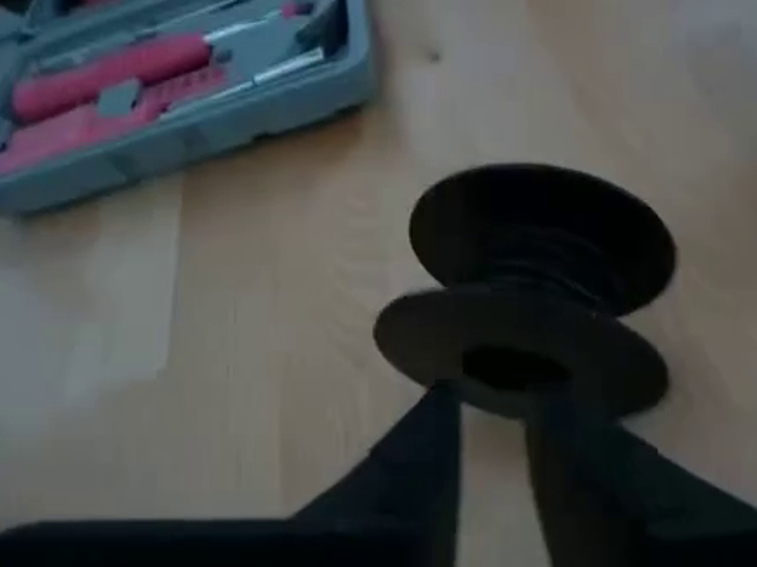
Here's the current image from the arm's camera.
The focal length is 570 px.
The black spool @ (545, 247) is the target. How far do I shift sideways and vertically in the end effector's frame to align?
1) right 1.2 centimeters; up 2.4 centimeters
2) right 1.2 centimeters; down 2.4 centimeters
1
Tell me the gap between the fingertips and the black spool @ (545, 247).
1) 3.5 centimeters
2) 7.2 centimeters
1
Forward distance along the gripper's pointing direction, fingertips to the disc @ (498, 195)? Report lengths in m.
0.028 meters
